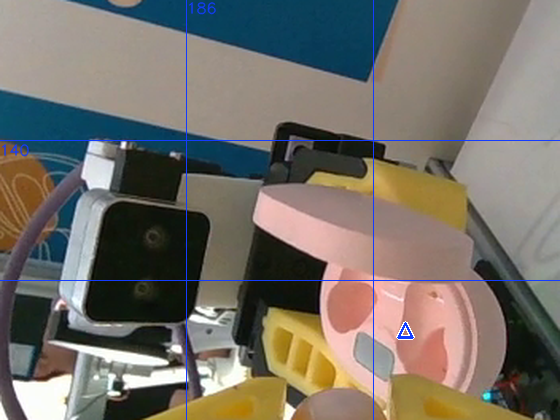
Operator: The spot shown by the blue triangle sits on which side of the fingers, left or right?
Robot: right
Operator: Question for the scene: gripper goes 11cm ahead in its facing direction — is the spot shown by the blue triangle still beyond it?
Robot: no
